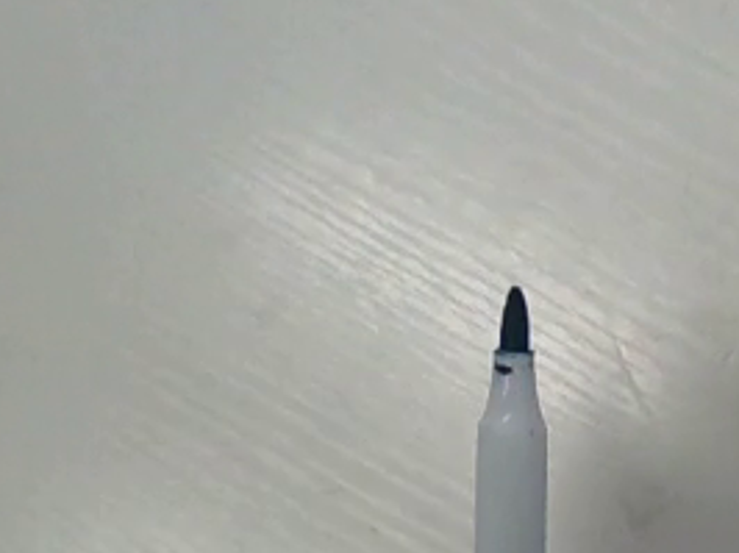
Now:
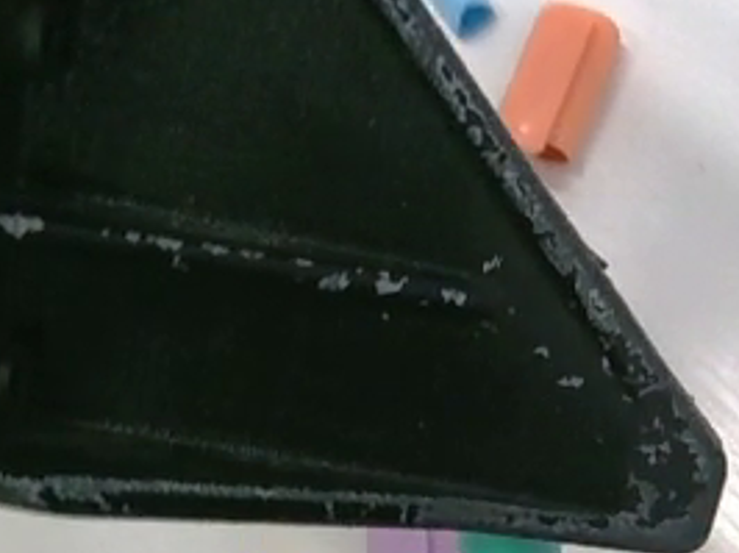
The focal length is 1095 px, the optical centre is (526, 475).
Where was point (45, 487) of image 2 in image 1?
moved
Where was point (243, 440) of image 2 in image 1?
moved
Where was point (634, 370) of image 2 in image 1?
moved
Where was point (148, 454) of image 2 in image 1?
moved
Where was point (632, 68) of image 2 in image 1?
out of view
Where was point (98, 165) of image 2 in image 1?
out of view
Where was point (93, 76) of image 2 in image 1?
out of view
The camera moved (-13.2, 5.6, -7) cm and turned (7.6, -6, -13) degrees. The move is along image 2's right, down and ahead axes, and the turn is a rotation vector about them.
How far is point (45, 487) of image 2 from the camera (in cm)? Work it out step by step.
Match in image 1: it moved, so can't triangulate
Depth ≈ 9.4 cm
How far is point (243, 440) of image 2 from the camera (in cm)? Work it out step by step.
Match in image 1: it moved, so can't triangulate
Depth ≈ 10.4 cm
